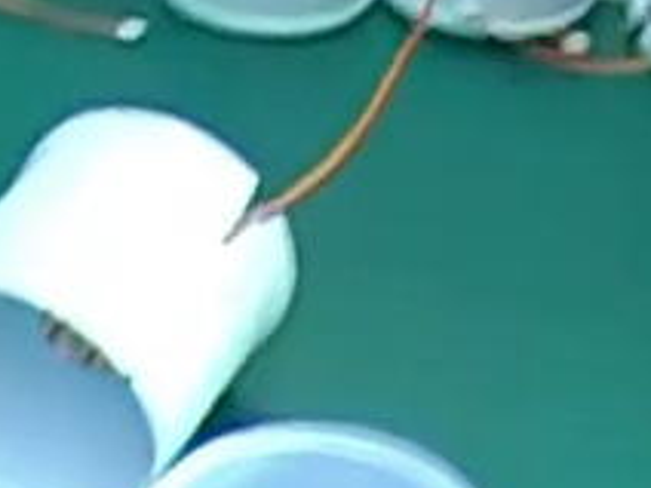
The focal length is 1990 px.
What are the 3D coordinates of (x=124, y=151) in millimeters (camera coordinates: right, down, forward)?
(-36, -17, 361)

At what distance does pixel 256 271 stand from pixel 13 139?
0.638ft

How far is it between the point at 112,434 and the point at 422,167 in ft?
0.67

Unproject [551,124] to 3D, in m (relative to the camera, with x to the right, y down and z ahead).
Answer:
(0.058, -0.031, 0.506)

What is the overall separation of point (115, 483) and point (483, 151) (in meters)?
0.20

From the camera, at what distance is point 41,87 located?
1.694 feet

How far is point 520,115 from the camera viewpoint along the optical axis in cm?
50.4

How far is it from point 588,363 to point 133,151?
0.772 ft

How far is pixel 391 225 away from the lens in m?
0.53

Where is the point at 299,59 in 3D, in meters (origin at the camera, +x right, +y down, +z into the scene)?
(-0.007, -0.047, 0.502)

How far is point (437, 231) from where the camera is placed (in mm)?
535

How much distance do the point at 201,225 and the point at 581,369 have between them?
0.752 feet

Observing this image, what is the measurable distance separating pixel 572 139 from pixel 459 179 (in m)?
0.03

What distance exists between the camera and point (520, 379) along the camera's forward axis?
567 millimetres

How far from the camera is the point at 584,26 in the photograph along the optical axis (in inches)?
19.78

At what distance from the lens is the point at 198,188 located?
0.36m

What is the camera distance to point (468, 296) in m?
0.55

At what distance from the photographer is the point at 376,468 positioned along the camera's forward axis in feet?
0.96
